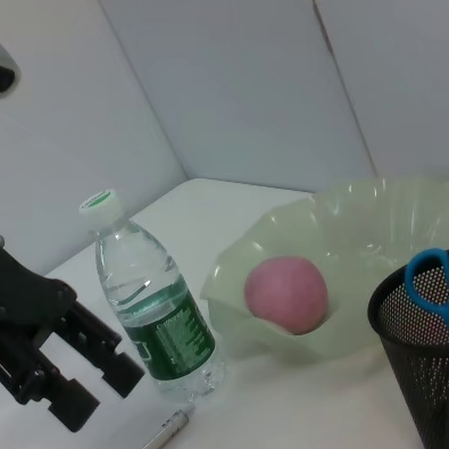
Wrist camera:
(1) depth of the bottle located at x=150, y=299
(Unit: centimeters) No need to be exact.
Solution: 50 centimeters
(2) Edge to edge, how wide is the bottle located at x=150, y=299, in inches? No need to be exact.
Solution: 2 inches
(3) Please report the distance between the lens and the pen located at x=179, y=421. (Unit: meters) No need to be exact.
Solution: 0.52 meters
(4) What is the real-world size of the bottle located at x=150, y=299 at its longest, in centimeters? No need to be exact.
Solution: 18 centimeters
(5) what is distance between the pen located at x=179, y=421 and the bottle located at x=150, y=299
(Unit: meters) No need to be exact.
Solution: 0.10 meters
